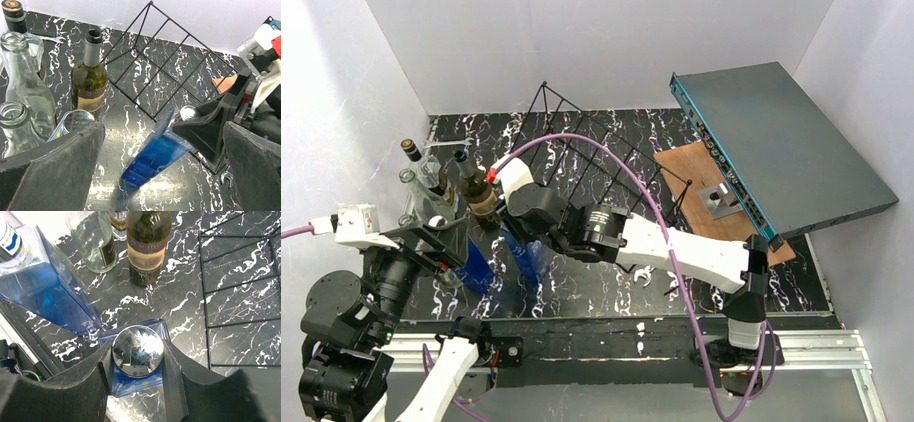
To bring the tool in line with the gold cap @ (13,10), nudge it left.
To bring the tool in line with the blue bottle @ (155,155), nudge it left.
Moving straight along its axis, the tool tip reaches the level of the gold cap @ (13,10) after two hundred forty-six millimetres.
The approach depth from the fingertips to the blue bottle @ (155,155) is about seventy-four millimetres.
